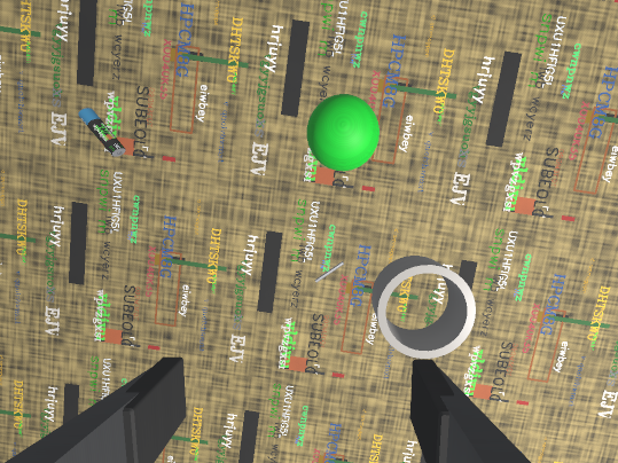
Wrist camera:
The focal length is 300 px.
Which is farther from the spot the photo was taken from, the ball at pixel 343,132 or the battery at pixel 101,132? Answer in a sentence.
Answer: Of the ball at pixel 343,132 and the battery at pixel 101,132, the one farther from the camera is the battery.
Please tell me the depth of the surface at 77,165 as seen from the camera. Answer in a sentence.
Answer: From where the picture was taken, the surface at 77,165 is about 0.339 meters away.
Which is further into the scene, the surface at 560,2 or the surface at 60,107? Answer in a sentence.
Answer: For the surface at 560,2 versus the surface at 60,107, the deeper object is the surface at 60,107.
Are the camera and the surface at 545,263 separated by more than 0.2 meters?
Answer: yes
